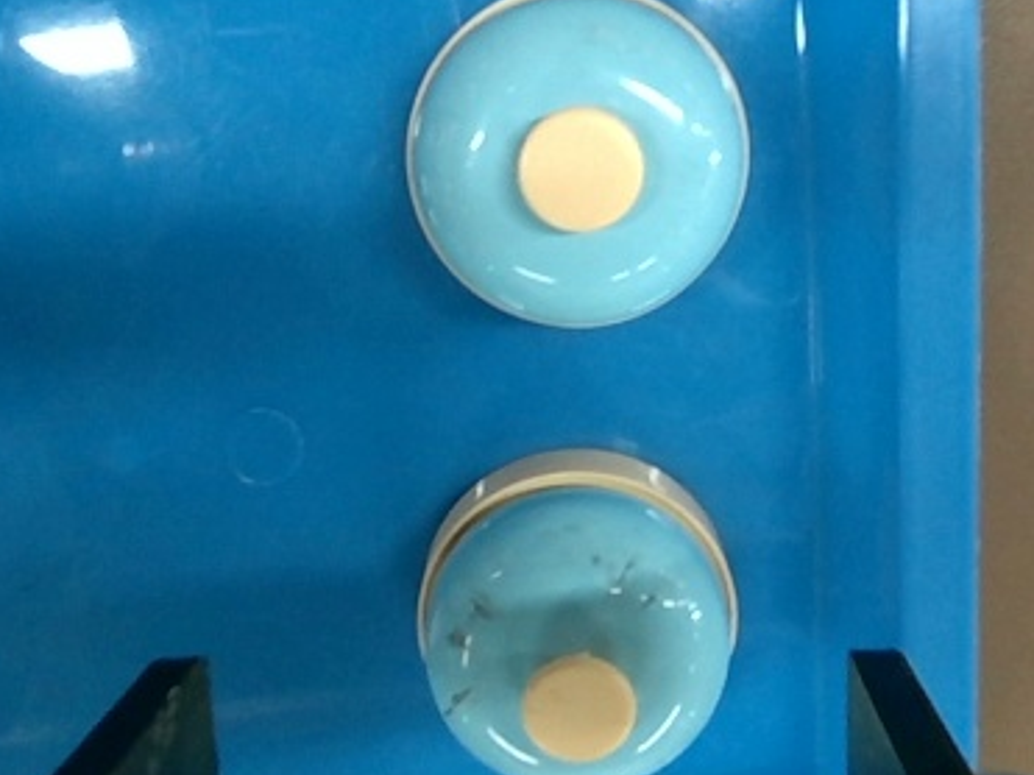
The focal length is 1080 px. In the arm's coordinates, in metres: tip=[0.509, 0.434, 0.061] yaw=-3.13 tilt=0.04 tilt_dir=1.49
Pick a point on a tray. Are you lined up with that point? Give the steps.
Tray: pixel (101, 372)
Spot straight below the gripper: (537, 598)
Gap right in the picture ≈ -0.089 m
Gap up in the picture ≈ 0.033 m
Picture right, in the arm's axes = (cos(yaw), sin(yaw)) = (cos(-3.13), sin(-3.13)) = (-1.000, -0.012)
Picture up, in the arm's axes = (-sin(yaw), cos(yaw)) = (0.012, -1.000)
Move = gap right · picture right + gap up · picture up = -0.089 · (-1.000, -0.012) + 0.033 · (0.012, -1.000) = (0.089, -0.032) m
New position = tip + move = (0.509, 0.434) + (0.089, -0.032) = (0.598, 0.402) m
Length of the move = √(0.089² + (-0.032)²) = 0.095 m
Lined up (within 0.02 m)? 0.095 ≥ 0.02, so no
